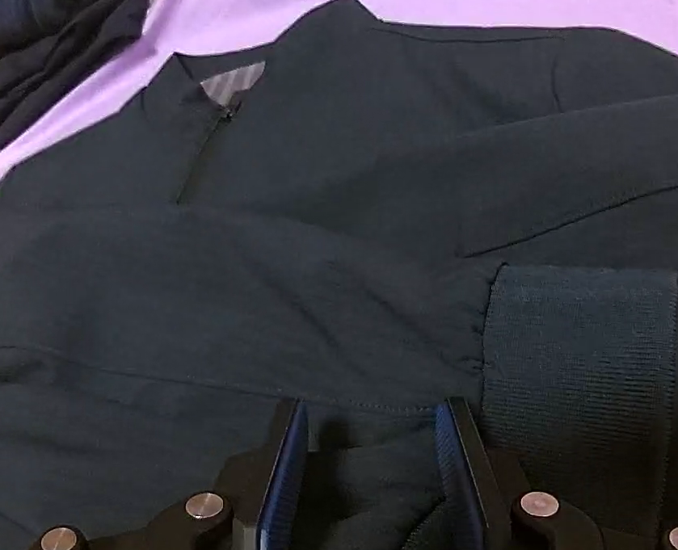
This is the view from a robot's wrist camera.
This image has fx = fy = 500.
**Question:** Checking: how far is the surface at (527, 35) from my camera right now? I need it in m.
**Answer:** Somewhere near 0.225m.

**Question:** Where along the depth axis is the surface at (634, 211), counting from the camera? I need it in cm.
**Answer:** It's 11.8cm away.

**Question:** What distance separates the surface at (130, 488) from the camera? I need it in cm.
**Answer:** It's roughly 12.8cm from the lens.

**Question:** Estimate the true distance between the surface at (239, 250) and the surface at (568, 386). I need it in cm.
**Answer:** Roughly 11.2cm in a straight line.

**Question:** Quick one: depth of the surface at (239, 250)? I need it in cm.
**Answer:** It's roughly 16.6cm from the lens.

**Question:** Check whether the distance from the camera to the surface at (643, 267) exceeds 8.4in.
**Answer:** no

